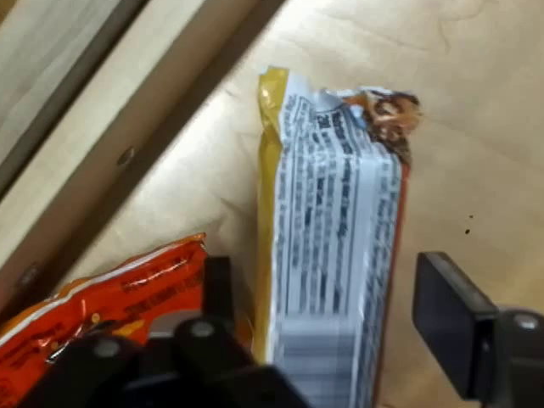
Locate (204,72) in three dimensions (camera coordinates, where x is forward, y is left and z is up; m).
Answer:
(0.249, 0.027, 0.052)

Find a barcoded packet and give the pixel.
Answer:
[329, 249]

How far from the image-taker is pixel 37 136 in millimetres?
164

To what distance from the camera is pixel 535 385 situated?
102mm

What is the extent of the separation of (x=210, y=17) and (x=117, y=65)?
0.03m

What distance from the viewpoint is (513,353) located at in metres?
0.12

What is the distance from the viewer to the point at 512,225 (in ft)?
0.85

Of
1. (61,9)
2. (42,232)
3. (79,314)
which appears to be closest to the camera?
(61,9)

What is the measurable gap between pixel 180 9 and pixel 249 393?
0.11 metres

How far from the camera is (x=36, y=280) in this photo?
0.25m

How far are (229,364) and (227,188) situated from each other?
0.495 ft

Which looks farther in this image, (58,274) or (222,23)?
(58,274)

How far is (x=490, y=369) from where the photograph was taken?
12.3 cm

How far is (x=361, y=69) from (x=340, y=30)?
0.67 inches

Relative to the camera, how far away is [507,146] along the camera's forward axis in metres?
0.25

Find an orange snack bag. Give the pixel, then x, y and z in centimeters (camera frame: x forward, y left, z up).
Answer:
(148,287), at (23.9, 4.8, -3.3)

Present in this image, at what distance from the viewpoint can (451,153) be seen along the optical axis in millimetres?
253

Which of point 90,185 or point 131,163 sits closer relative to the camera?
point 90,185

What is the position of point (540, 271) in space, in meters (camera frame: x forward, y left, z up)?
(0.262, -0.107, -0.028)
